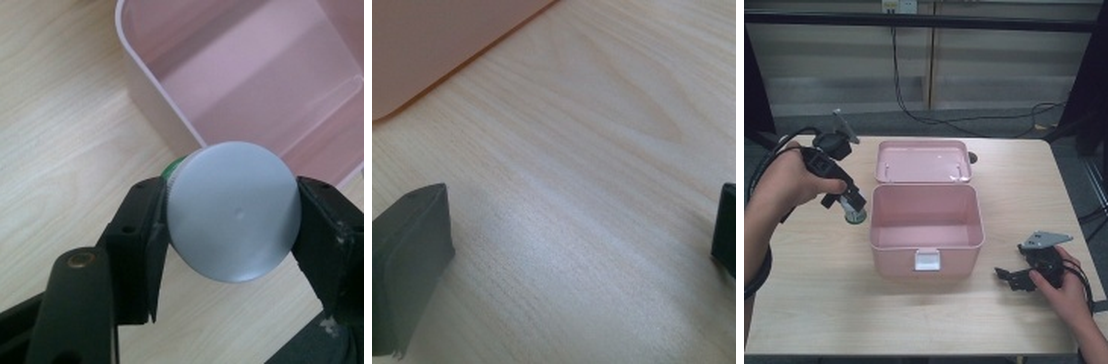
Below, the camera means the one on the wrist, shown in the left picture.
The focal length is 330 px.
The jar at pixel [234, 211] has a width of 0.039 meters.
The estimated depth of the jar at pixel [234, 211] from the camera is 0.093 meters.
